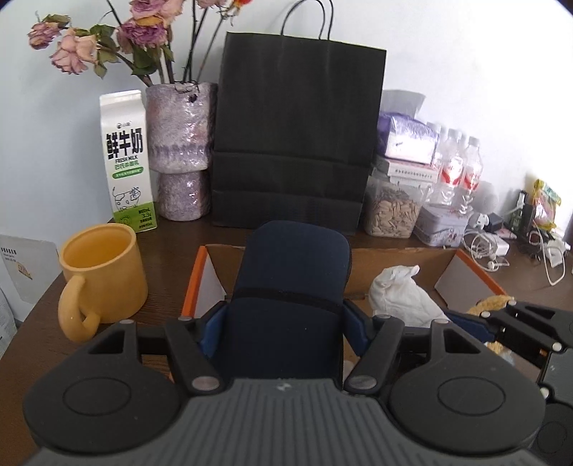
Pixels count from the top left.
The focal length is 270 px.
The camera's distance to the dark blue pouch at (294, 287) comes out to 5.1 inches.
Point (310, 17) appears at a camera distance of 14.6 inches.
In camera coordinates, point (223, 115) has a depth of 14.8 inches.
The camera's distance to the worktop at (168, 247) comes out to 15.1 inches.
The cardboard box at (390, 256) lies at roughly 11.9 inches from the camera.
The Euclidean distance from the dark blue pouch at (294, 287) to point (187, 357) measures 2.8 inches.
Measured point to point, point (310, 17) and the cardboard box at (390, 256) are 17.6 inches apart.
